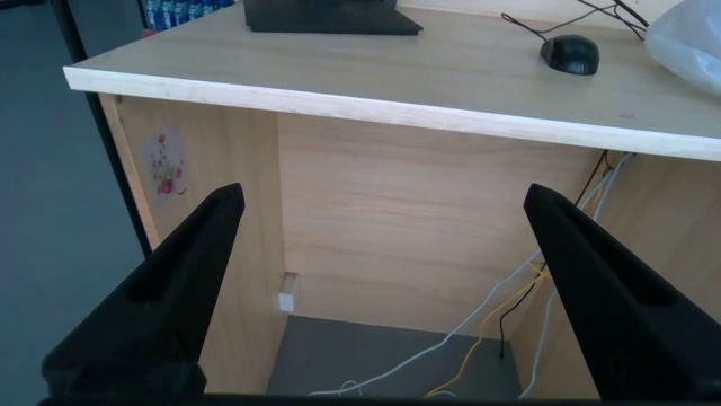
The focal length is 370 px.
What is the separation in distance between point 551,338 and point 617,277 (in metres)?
1.07

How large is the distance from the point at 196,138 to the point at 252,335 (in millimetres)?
531

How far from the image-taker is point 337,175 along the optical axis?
88.2cm

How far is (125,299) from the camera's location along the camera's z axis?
0.08 m

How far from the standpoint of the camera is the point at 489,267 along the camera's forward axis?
40.75 inches

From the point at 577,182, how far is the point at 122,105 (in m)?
0.89

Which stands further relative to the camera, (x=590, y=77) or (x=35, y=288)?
(x=35, y=288)

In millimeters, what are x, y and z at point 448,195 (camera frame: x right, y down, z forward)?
(223, -45, 898)

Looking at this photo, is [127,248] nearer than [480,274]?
No

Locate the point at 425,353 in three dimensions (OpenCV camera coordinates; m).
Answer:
(0.214, 0.442, 1.163)

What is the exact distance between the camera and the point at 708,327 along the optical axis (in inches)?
2.97

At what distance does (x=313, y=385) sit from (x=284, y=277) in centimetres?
33.2

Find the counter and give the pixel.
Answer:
(337, 78)

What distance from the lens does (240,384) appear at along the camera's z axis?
0.80 metres

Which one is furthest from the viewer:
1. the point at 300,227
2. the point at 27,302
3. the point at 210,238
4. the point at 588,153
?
the point at 27,302

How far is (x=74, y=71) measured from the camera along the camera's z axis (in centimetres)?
23.7

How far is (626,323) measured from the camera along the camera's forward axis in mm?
81

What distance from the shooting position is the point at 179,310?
0.08m
